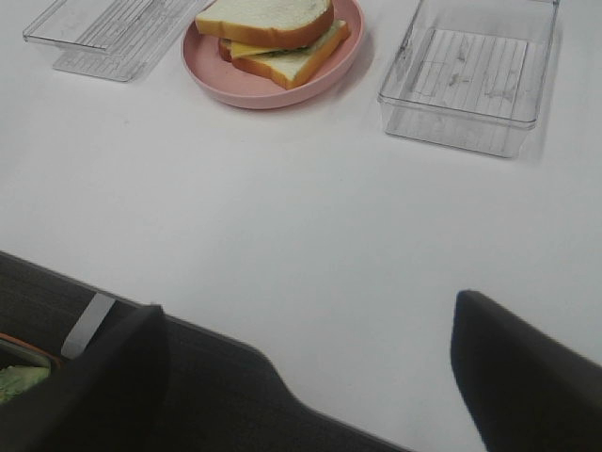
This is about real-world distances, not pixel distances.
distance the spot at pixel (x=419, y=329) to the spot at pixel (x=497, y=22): 0.36 m.
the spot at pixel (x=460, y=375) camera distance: 0.12 m.
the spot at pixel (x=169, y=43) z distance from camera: 0.59 m.
